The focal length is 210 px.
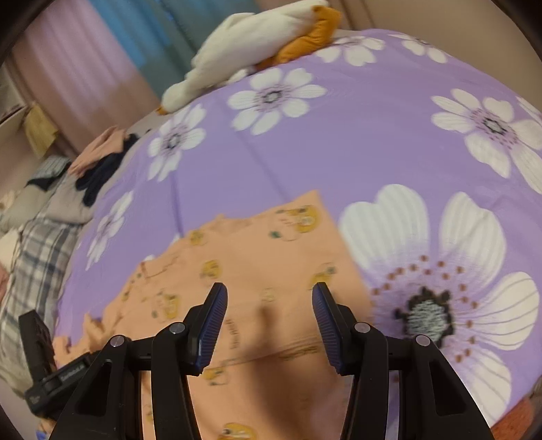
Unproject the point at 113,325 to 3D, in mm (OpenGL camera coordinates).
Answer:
(-245, -158, -233)

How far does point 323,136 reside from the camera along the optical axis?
0.299 metres

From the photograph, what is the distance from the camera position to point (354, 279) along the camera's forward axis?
0.149 meters

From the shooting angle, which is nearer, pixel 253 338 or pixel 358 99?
pixel 253 338

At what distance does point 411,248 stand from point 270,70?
0.565 metres

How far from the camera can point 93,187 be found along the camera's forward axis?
61.8cm

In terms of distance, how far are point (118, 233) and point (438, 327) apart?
23.56 inches

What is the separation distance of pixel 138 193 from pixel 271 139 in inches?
16.16

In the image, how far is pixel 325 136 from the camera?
11.61 inches

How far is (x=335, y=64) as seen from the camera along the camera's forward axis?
0.434 m

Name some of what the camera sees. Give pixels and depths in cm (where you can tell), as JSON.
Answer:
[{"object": "plaid blanket", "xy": [34, 258]}, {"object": "garment", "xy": [258, 258], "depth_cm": 19.3}]

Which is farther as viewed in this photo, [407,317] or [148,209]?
[148,209]

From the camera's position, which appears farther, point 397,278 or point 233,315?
point 233,315

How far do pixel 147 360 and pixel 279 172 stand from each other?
0.859 ft

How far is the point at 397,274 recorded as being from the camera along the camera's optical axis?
143mm

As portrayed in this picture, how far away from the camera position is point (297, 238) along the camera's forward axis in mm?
194

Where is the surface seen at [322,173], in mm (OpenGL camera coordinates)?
(62, 57, -250)

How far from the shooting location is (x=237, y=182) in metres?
0.313
